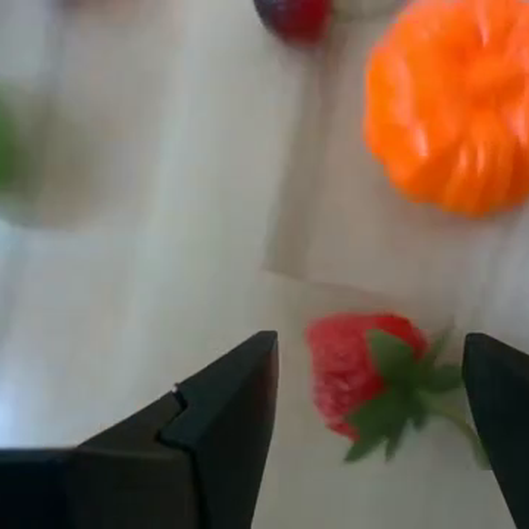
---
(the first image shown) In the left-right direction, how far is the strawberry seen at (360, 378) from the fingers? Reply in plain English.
0.1 inches left, more or less.
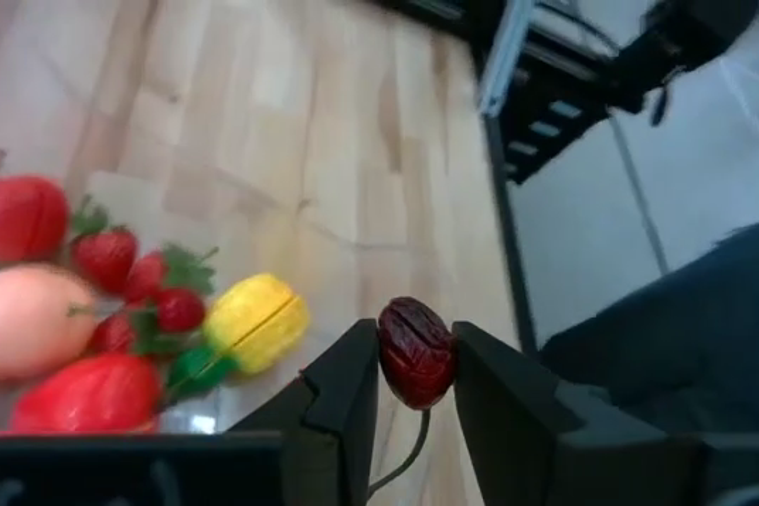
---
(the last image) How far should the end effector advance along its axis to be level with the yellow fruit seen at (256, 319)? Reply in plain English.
4.6 inches along the approach axis.
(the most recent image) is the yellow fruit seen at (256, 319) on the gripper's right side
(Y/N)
N
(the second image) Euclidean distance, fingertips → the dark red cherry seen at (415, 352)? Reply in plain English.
Distance is 0.6 inches.
